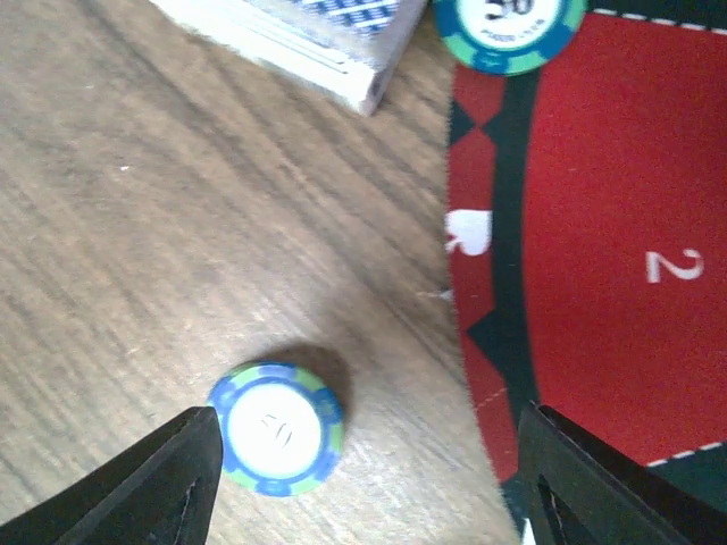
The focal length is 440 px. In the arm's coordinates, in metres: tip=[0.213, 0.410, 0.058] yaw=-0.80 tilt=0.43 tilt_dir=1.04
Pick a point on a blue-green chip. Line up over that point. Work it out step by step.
Blue-green chip: pixel (495, 36)
Spot straight below the gripper: (384, 380)
Gap right in the picture ≈ 0.031 m
Gap up in the picture ≈ 0.098 m
Picture right, in the arm's axes = (cos(yaw), sin(yaw)) = (cos(-0.80), sin(-0.80)) = (0.697, -0.717)
Picture up, in the arm's axes = (-sin(yaw), cos(yaw)) = (0.717, 0.697)
Move = gap right * picture right + gap up * picture up = 0.031 * (0.697, -0.717) + 0.098 * (0.717, 0.697) = (0.092, 0.046) m
Target = tip + move = (0.213, 0.410) + (0.092, 0.046) = (0.305, 0.456) m
Distance to move = sqrt(0.092^2 + 0.046^2) = 0.103 m
Lined up to begin with (within 0.02 m)? 0.103 >= 0.02, so no
